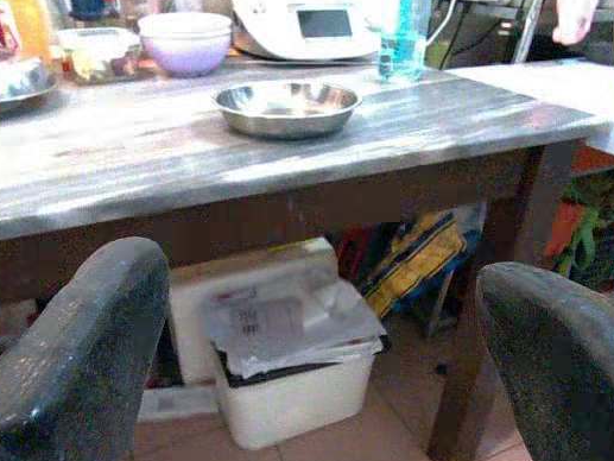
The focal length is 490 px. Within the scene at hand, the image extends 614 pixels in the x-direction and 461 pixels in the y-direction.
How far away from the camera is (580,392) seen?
69 millimetres

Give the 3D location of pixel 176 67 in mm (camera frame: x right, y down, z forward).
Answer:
(-200, -249, 730)

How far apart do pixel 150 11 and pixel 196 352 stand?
2.228ft

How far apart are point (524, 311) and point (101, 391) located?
0.070m

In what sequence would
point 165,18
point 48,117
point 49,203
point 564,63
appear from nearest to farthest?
1. point 49,203
2. point 48,117
3. point 165,18
4. point 564,63

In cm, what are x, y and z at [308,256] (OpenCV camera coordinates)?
(0.2, 5.7, 106.8)

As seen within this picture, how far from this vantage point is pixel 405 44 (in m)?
0.713

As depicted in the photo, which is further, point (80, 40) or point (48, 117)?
point (80, 40)

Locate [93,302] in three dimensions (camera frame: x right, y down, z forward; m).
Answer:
(-0.032, 0.011, 0.070)

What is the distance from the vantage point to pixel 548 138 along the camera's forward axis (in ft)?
1.802

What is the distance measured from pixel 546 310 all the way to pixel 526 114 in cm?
58.4

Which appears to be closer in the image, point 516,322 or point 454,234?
point 516,322

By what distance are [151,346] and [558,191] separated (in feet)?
2.144

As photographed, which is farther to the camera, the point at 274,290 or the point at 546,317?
the point at 274,290

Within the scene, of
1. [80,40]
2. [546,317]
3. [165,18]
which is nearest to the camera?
[546,317]

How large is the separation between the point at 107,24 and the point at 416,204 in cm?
66.2

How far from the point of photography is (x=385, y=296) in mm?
1081

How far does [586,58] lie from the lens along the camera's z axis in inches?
38.24

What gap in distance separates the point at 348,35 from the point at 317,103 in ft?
1.089

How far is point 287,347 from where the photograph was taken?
87.0 centimetres

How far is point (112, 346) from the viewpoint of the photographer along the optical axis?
0.229 feet

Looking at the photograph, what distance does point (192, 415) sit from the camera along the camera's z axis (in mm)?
1053

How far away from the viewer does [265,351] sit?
2.819 ft
